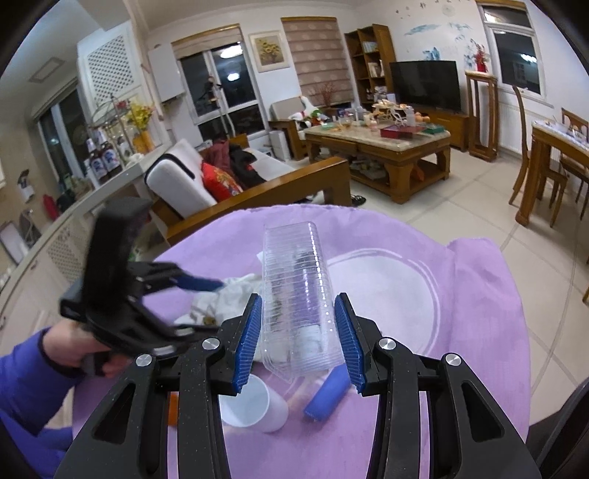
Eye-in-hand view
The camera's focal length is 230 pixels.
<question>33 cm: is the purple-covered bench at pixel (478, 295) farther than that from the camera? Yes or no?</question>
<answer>No.</answer>
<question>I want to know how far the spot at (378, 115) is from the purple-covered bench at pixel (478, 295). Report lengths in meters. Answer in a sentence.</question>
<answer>The distance from the spot at (378, 115) to the purple-covered bench at pixel (478, 295) is 2.196 m.</answer>
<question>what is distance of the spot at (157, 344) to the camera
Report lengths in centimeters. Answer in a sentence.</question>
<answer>The z-distance from the camera to the spot at (157, 344) is 13.0 cm.</answer>
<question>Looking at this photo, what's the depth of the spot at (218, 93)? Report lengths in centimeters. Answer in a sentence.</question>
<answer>The spot at (218, 93) lies at roughly 264.6 cm from the camera.</answer>
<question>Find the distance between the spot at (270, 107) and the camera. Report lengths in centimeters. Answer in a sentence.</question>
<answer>In this image, the depth of the spot at (270, 107) is roughly 306.7 cm.</answer>
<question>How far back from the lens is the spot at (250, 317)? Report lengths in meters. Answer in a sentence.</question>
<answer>The depth of the spot at (250, 317) is 0.107 m.</answer>
